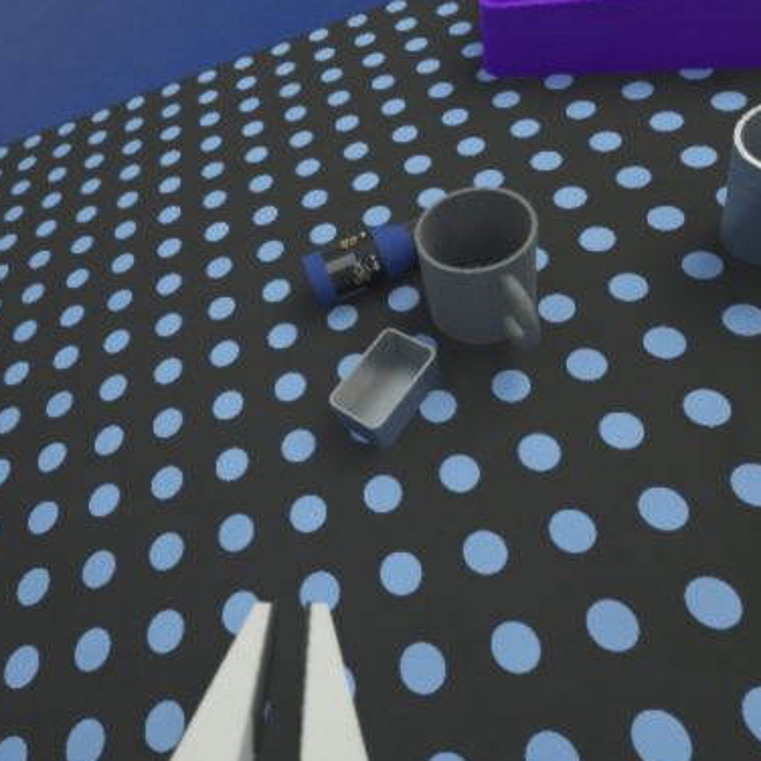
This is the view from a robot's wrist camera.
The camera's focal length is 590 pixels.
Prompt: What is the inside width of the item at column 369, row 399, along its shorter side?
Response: Approx. 40 millimetres.

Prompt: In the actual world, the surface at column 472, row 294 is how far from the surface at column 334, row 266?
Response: Approx. 117 millimetres.

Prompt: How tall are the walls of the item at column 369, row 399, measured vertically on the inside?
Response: Approx. 29 millimetres.

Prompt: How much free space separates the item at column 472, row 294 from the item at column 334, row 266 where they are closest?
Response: Approx. 15 millimetres.

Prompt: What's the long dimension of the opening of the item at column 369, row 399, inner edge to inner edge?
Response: Approx. 67 millimetres.

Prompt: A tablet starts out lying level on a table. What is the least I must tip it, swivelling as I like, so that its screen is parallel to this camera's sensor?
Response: Approx. 33 degrees.

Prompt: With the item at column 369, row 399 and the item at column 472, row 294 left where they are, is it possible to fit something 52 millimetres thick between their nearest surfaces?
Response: No.

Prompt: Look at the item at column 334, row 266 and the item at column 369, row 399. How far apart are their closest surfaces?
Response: Approx. 59 millimetres.

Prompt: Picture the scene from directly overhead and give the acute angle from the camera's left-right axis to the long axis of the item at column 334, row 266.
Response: Approx. 19 degrees.

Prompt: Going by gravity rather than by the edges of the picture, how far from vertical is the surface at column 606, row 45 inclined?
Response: Approx. 0 degrees.

